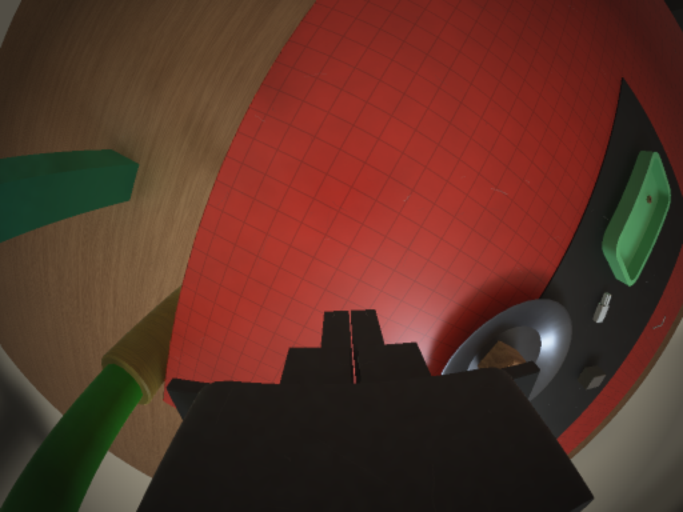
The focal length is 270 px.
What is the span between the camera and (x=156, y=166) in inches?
40.27

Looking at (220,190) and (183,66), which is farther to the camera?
(183,66)

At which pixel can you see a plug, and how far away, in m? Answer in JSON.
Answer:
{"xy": [602, 308], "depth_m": 0.231}

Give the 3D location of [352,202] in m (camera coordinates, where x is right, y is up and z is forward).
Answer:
(0.009, 0.042, 0.207)

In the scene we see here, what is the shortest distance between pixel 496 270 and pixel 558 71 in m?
0.217

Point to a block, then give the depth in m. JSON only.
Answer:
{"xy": [502, 356], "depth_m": 0.227}

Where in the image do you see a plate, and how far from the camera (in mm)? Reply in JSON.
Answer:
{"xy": [523, 334], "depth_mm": 243}

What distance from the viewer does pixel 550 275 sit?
229 mm

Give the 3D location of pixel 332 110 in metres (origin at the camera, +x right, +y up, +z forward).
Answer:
(-0.007, 0.110, 0.184)

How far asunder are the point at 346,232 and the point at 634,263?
395 millimetres

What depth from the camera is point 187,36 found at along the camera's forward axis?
82.3 cm

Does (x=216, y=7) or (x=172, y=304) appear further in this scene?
(x=216, y=7)

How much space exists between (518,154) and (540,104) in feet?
0.198

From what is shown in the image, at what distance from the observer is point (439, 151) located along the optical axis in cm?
19.4

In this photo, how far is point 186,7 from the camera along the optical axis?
2.493 feet

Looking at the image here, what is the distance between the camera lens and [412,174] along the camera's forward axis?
0.200 meters

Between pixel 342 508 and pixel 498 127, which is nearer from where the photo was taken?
pixel 342 508

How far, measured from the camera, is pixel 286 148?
7.61 inches

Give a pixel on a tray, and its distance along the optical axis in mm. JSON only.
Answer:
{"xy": [638, 227], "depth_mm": 204}

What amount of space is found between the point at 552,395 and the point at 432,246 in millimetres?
347

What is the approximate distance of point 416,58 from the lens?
6.65 inches
